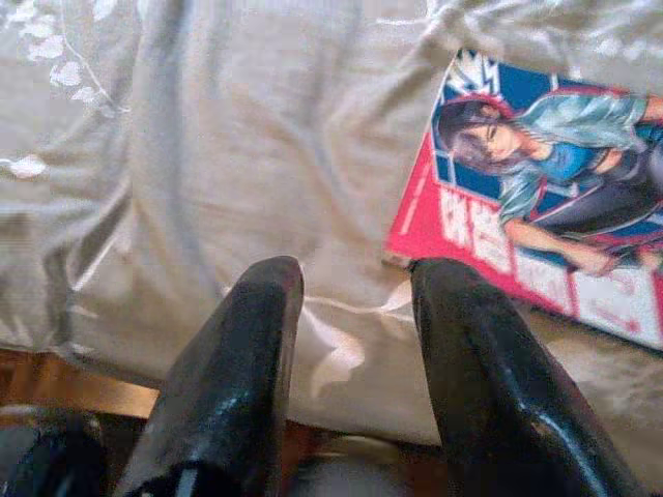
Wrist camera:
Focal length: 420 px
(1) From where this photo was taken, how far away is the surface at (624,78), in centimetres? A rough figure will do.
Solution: 28 centimetres
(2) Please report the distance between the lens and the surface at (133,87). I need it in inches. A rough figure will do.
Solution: 11 inches
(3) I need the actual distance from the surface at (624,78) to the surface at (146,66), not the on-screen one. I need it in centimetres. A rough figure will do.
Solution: 33 centimetres
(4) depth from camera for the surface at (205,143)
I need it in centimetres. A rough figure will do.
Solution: 28 centimetres
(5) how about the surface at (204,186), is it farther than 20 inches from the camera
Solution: no
